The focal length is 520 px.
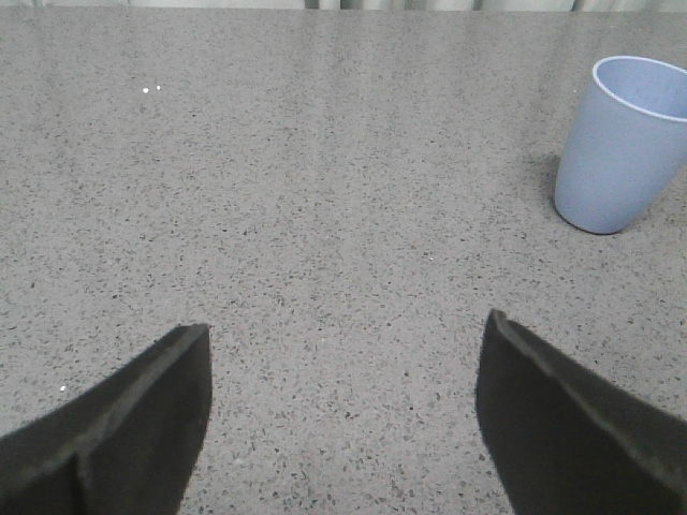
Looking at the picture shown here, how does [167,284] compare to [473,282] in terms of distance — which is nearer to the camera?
[167,284]

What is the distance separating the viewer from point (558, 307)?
330 mm

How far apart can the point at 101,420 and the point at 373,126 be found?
41.0cm

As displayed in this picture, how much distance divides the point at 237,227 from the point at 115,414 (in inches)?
11.25

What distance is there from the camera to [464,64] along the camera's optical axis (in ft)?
1.83

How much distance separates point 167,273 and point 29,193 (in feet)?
0.41

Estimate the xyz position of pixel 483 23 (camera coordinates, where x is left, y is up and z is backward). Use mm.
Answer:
(-168, 254, -640)

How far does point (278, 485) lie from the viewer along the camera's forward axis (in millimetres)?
241

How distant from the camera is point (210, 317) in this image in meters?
0.30

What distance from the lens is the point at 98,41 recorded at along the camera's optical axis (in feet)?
1.72

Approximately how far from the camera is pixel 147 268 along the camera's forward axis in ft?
1.07

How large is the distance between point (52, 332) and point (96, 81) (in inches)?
10.72

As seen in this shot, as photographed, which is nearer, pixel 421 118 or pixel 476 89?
pixel 421 118

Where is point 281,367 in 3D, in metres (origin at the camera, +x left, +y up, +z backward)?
(0.034, -0.072, -0.283)

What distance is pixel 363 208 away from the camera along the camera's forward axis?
38.1 cm

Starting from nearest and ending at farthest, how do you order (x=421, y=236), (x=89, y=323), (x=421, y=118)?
(x=89, y=323), (x=421, y=236), (x=421, y=118)

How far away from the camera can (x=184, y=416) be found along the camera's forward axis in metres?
0.10

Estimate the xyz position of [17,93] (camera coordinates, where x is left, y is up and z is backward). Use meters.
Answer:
(0.276, 0.118, -0.448)

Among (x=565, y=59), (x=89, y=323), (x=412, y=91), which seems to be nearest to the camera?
(x=89, y=323)

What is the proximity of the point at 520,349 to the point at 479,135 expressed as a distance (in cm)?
39.4

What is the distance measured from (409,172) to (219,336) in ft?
0.67

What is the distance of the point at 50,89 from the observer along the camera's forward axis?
457 mm

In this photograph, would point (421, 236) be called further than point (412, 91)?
No
